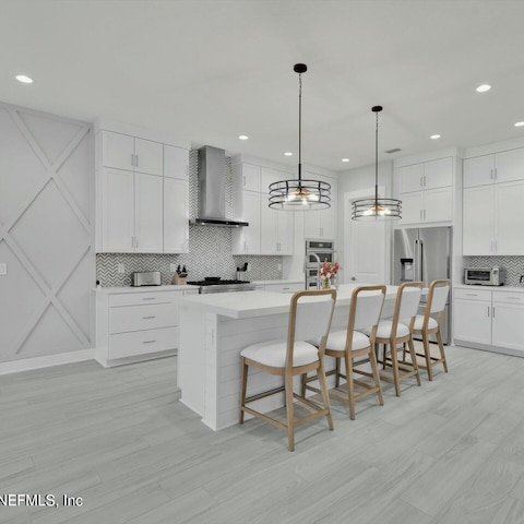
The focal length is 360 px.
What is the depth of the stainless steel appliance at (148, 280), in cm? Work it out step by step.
Opposite edges: (131, 279), (161, 278)
Real size ≈ 40.0 cm
Apparent size = sqrt((161 - 131)^2 + (279 - 278)^2) = 30 px
Depth = focal length * real size / apparent size = 360 * 40.0 / 30 = 480.0 cm
